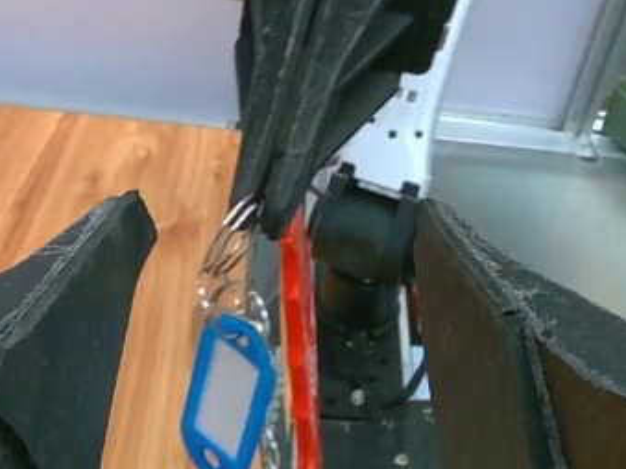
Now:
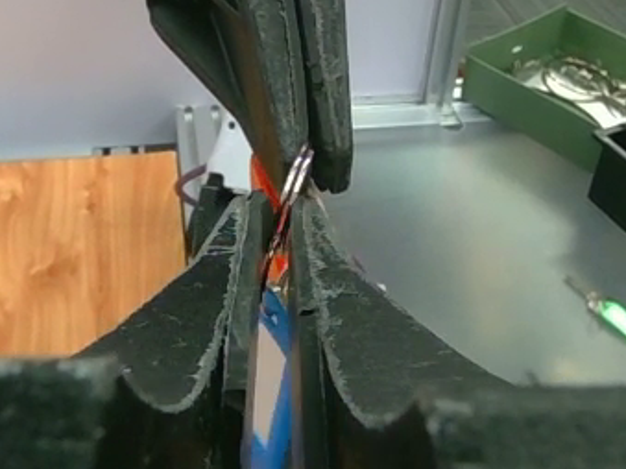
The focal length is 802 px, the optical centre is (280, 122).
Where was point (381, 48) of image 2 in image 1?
[526, 68]
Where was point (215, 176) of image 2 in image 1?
[347, 165]
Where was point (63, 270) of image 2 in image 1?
[184, 231]
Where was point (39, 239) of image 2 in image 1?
[166, 198]
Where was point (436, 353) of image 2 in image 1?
on the gripper
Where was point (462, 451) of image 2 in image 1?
on the gripper
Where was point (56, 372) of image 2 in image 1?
on the gripper
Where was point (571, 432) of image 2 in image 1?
on the gripper
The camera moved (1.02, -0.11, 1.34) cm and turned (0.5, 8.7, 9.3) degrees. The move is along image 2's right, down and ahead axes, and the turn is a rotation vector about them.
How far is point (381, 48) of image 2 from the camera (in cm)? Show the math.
In image 1: (526, 68)
Lens distortion: small
Without the rotation = (526, 68) rotated by (-0.5, -8.7, -9.3) degrees = (387, 49)
Shift in x = 387 - 381 = 6 px, too small to triangulate
Depth by eye ≈ 87.8 cm
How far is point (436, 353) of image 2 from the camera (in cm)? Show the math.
In image 1: it moves with the camera, so can't triangulate
Depth by eye ≈ 8.0 cm
